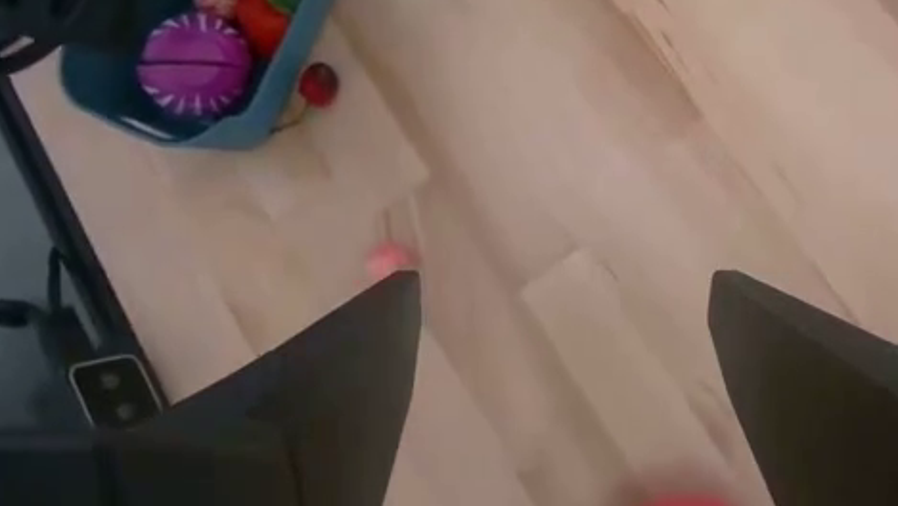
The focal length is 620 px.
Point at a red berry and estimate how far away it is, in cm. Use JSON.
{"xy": [318, 81], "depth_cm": 34.7}
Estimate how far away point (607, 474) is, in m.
0.313
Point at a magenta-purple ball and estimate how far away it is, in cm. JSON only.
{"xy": [196, 68], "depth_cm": 33.0}
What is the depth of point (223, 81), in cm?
33.8
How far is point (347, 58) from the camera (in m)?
0.366
